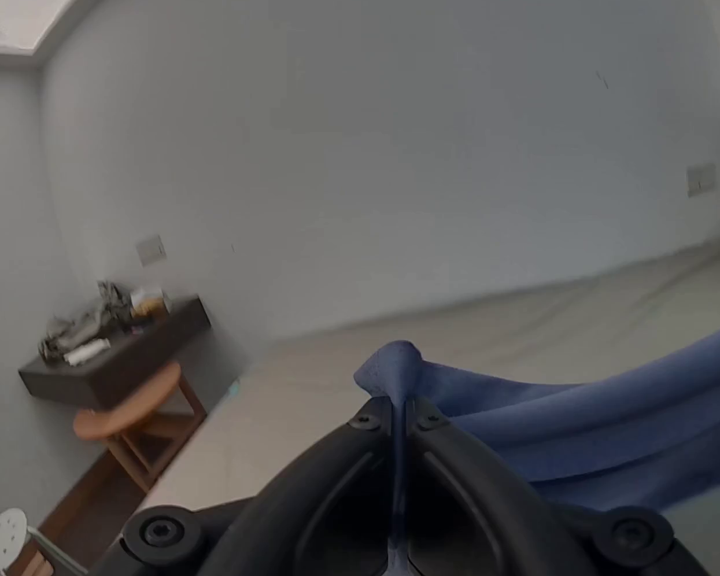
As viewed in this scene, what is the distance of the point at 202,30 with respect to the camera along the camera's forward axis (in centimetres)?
86.8

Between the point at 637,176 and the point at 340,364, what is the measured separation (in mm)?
1121

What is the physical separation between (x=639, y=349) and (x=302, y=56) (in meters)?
1.23

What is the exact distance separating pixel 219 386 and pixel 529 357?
1.32 metres

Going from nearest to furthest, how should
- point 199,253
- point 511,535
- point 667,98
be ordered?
point 511,535 < point 667,98 < point 199,253

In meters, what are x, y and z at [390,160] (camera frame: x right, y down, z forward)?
(0.085, -0.379, 0.925)

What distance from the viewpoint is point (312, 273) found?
1114 millimetres

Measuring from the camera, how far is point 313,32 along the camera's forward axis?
81.7 cm

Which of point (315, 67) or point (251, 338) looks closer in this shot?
point (315, 67)

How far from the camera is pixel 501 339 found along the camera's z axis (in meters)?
0.79

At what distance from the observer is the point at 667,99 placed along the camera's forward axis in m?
0.63

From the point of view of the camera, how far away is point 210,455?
696 millimetres

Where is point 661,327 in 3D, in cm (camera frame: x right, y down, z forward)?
(71.0, 11.7, 55.6)

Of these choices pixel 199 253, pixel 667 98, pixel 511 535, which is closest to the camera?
pixel 511 535

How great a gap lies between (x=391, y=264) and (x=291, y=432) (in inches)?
23.18

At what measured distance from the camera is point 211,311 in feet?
4.18

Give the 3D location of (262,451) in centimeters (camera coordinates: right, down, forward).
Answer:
(-22.6, 37.3, 67.6)

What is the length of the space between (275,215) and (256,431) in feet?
2.20

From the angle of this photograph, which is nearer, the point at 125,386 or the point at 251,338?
the point at 125,386

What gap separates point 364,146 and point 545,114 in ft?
1.85

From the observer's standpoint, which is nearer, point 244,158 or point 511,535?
point 511,535

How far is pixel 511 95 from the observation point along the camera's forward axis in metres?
0.78

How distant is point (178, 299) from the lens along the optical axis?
1280 millimetres
